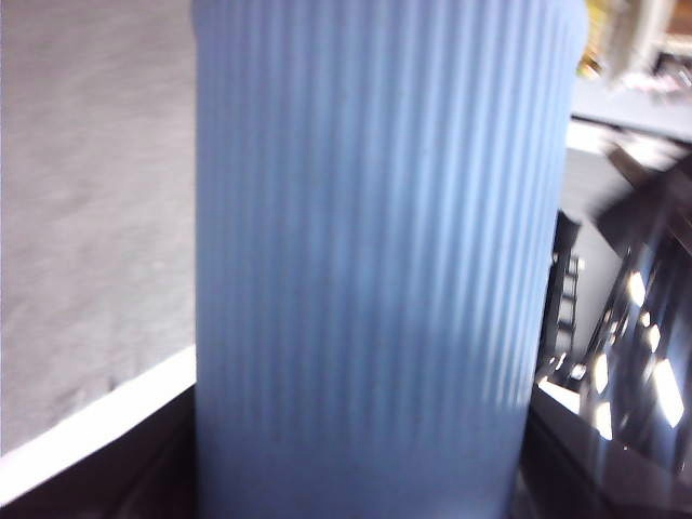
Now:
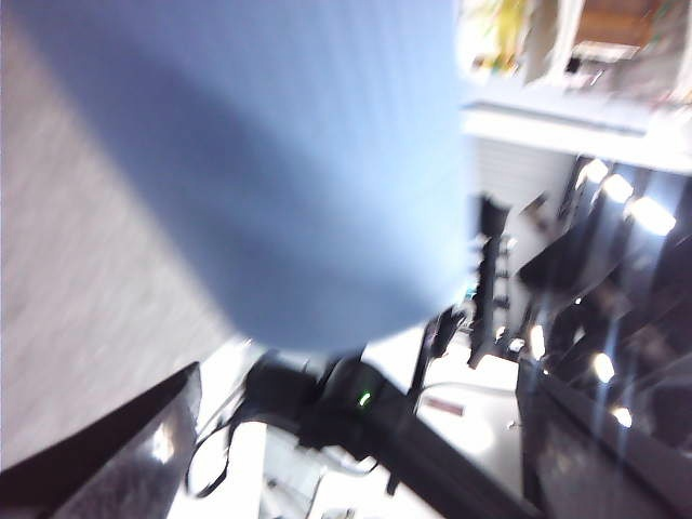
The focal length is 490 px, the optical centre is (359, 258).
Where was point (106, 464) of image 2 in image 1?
on the gripper
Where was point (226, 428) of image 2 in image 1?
hidden
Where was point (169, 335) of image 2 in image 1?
hidden
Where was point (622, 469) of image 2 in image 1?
on the gripper
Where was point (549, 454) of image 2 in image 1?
on the gripper
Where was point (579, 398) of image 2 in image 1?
on the gripper
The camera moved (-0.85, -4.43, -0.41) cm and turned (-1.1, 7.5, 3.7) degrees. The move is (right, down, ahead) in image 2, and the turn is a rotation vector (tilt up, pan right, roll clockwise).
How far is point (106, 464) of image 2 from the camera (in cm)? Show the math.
In image 1: it moves with the camera, so can't triangulate
Estimated depth: about 8.3 cm
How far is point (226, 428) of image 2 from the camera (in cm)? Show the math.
In image 1: hidden, so can't triangulate
Estimated depth: about 46.1 cm
